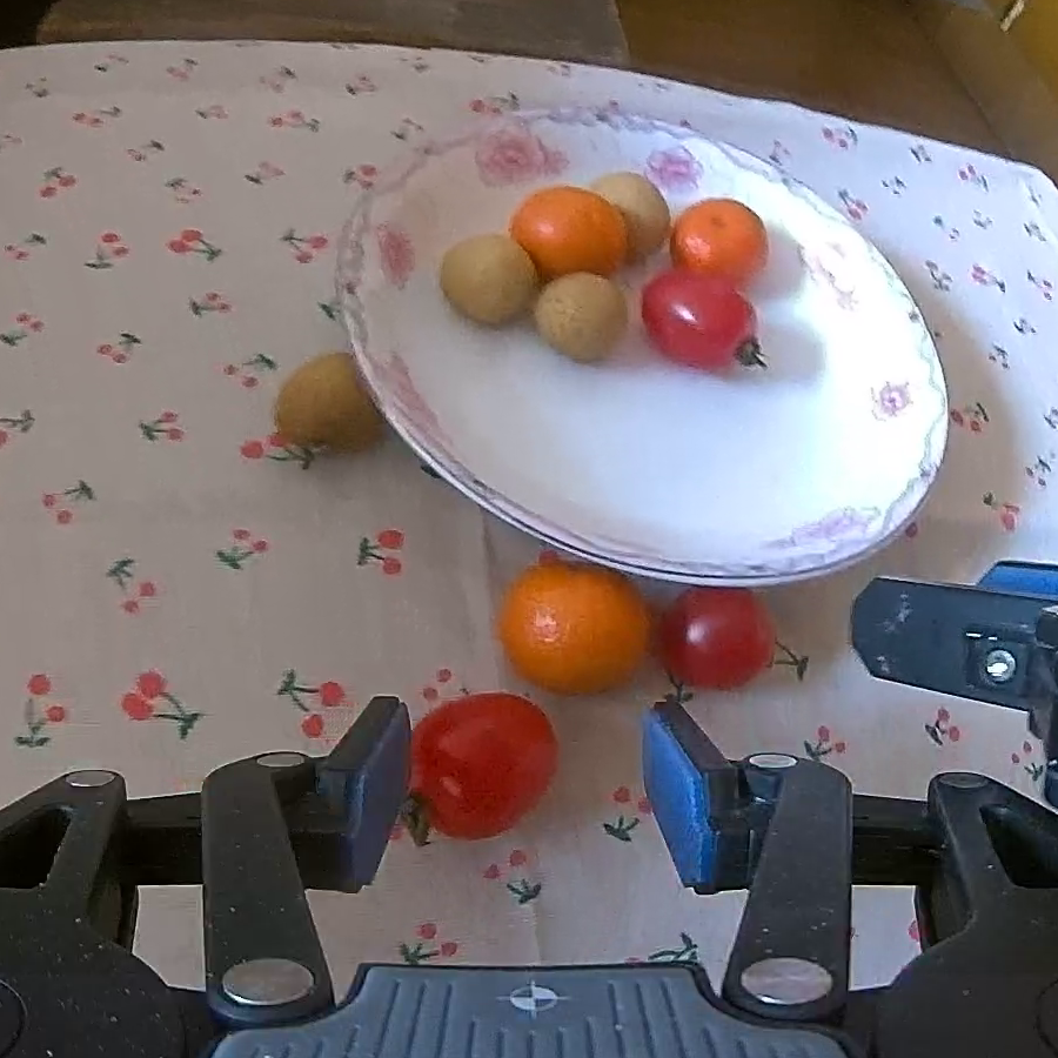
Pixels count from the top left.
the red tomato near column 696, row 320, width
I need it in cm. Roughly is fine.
3 centimeters.
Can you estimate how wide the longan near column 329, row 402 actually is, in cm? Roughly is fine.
3 centimeters.
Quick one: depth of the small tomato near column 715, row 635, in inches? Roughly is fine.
8 inches.
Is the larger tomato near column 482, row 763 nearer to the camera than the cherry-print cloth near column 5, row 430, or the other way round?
The larger tomato.
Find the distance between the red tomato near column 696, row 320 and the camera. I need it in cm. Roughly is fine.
25 centimeters.
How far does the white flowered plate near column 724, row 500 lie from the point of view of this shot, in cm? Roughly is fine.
24 centimeters.
